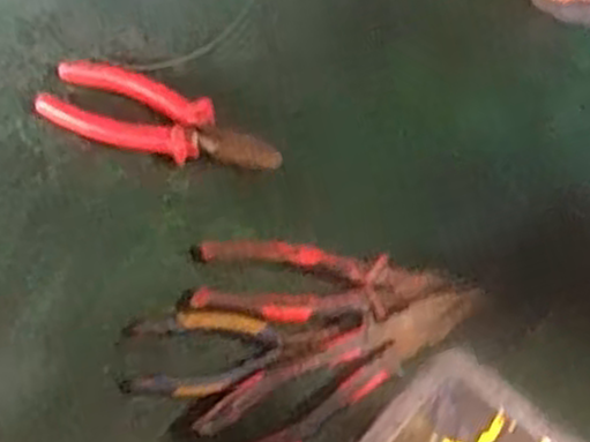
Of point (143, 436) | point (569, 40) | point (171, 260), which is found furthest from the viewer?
point (569, 40)

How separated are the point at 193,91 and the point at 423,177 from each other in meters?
0.196

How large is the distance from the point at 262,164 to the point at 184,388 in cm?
17.2

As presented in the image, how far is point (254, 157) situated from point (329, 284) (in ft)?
0.368

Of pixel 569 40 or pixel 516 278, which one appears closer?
pixel 516 278

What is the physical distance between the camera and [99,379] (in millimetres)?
600

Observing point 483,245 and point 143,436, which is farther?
point 483,245

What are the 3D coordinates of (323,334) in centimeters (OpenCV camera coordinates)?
(2.0, 7.5, 60.9)

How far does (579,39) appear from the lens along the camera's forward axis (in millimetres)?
778

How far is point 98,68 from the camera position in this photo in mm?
715

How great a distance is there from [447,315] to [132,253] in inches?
8.82

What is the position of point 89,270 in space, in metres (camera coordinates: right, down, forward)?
(-0.143, 0.034, 0.646)

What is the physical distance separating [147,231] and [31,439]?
0.529 ft

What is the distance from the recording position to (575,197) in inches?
28.05

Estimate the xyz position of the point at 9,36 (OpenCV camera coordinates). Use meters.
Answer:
(-0.231, -0.150, 0.756)

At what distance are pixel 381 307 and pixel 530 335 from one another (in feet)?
0.410

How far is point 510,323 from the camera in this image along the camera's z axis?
668 mm

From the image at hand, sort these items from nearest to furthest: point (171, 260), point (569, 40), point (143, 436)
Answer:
1. point (143, 436)
2. point (171, 260)
3. point (569, 40)

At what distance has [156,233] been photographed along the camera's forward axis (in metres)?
0.656

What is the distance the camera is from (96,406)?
59.0 centimetres

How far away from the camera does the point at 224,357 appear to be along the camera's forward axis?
60.4 centimetres

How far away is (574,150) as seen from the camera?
0.734m

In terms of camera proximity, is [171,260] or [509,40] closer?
[171,260]
